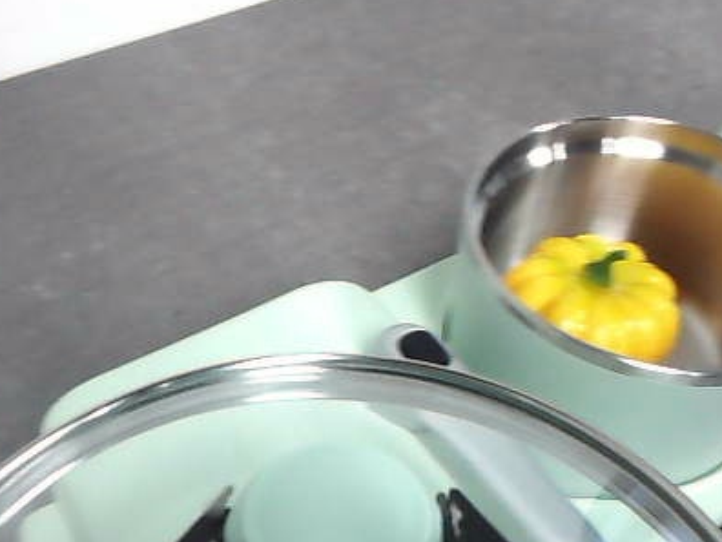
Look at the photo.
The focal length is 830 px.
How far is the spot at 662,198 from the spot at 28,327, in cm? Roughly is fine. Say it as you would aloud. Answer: Thirty-six centimetres
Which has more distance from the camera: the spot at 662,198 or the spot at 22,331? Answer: The spot at 22,331
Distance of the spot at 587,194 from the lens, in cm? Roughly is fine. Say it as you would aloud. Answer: Forty-two centimetres
